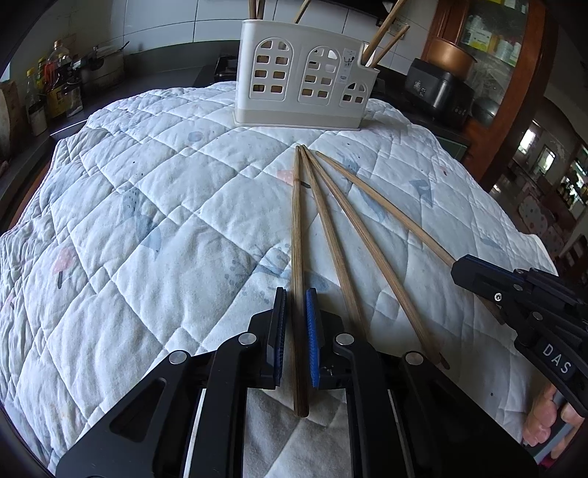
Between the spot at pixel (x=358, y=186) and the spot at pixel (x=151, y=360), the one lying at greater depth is the spot at pixel (x=358, y=186).
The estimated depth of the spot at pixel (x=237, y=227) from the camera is 15.6 centimetres.
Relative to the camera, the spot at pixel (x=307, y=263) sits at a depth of 14.8 centimetres.
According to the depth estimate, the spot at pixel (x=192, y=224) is 15.1 centimetres from the camera.
